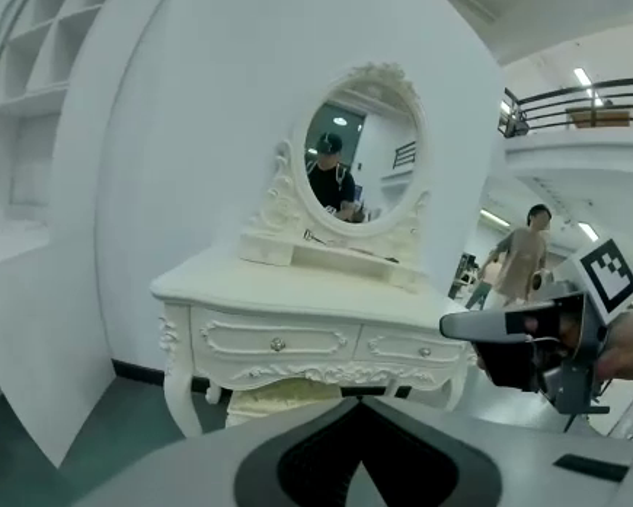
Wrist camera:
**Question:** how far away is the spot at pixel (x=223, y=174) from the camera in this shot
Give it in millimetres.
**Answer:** 777

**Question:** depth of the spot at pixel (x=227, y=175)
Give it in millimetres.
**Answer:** 780

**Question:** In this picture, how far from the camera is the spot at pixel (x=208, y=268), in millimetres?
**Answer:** 577

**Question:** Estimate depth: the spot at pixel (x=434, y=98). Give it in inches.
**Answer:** 31.5

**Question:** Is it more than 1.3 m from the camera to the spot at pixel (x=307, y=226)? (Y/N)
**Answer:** N.

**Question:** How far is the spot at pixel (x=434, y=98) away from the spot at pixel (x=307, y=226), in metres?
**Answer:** 0.784

